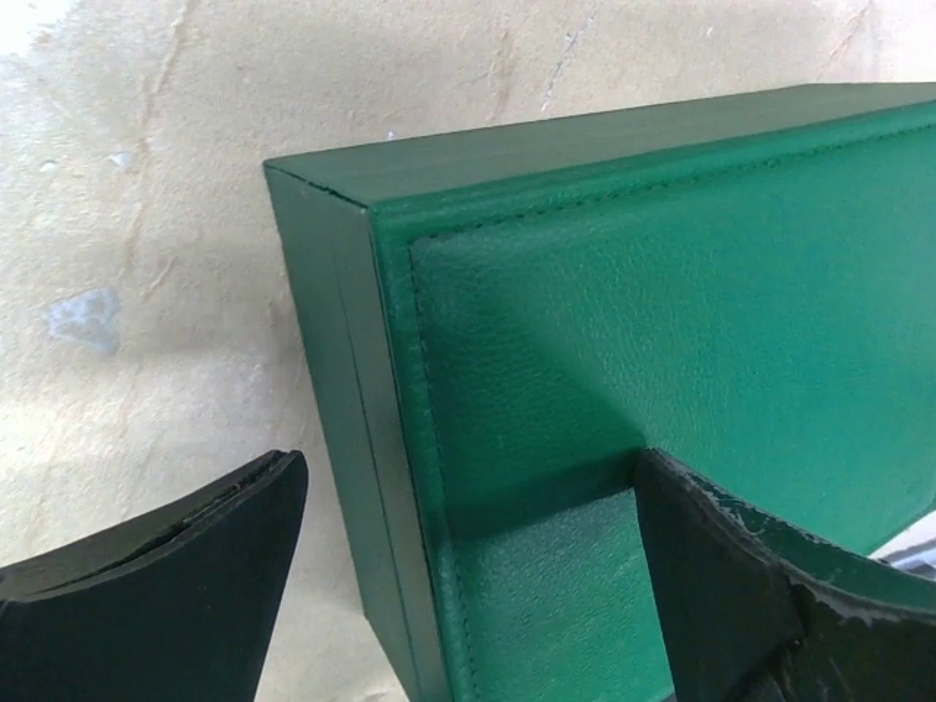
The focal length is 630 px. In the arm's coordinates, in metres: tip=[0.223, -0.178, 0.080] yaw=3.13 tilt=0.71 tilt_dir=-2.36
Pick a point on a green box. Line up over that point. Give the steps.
Green box: pixel (686, 277)
Where the gripper would land: (468, 463)
Error right in the picture: about 0.043 m
Error up in the picture: about 0.044 m
Picture right, in the arm's axes = (cos(yaw), sin(yaw)) = (cos(3.13), sin(3.13)) = (-1.000, 0.012)
Picture up, in the arm's axes = (-sin(yaw), cos(yaw)) = (-0.012, -1.000)
Move = error right * picture right + error up * picture up = 0.043 * (-1.000, 0.012) + 0.044 * (-0.012, -1.000) = (-0.044, -0.043) m
New position = tip + move = (0.223, -0.178) + (-0.044, -0.043) = (0.179, -0.221) m
Distance to move = sqrt((-0.044)^2 + (-0.043)^2) = 0.062 m
Lined up to begin with (within 0.02 m)? 0.062 >= 0.02, so no
